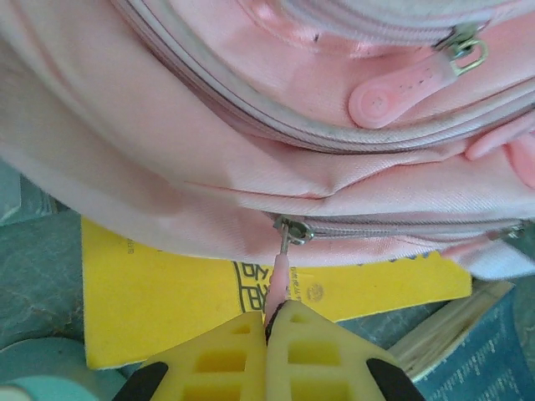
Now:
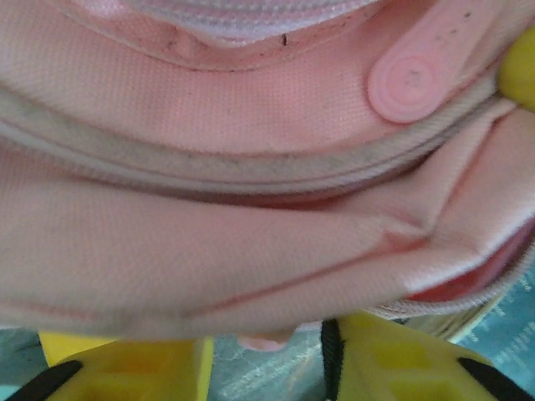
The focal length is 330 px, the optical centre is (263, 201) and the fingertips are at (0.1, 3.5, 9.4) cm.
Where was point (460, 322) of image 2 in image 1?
[431, 357]
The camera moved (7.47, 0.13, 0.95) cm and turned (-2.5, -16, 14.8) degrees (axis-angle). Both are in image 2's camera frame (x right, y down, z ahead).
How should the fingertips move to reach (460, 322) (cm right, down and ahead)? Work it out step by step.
Match in image 1: (431, 357)
Lens distortion: small
With the camera's turn undone = (431, 357) rotated by (2.5, 16, -14.8) degrees = (609, 303)
Parallax in x = 609 - 460 = 149 px
Pixels from centre = 609 - 263 = 346 px
Depth = (focal length × move right - pixels from centre × move ahead) / parallax = (330 × 7.47 - 346 × 0.95) / 149 = (2465.1 - 328.7) / 149 = 2136.4 / 149 = 14.3 cm
Right of the camera = (x - centre x) × depth / focal length = (460 - 263) × 14.3 / 330 = 8.5 cm
Down from the camera = (y - centre y) × depth / focal length = (322 - 201) × 14.3 / 330 = 5.2 cm
Offset = (right, down, depth) - fingertips = (8.5, 5.2, 14.3) - (0.1, 3.5, 9.4) = (8.4, 1.7, 4.9) cm
Between the fingers? no
